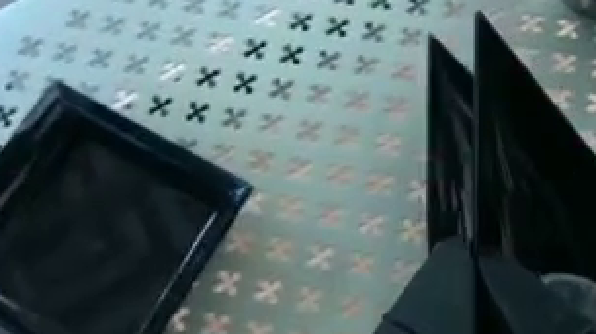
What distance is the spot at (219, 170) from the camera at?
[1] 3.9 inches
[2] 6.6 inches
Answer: [2]
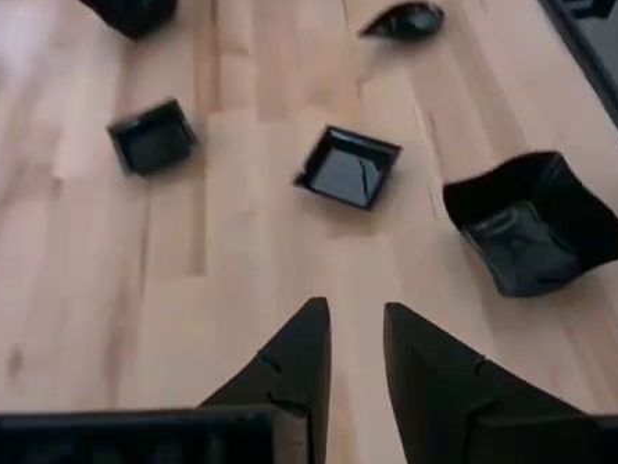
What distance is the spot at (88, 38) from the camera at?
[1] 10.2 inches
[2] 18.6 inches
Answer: [2]
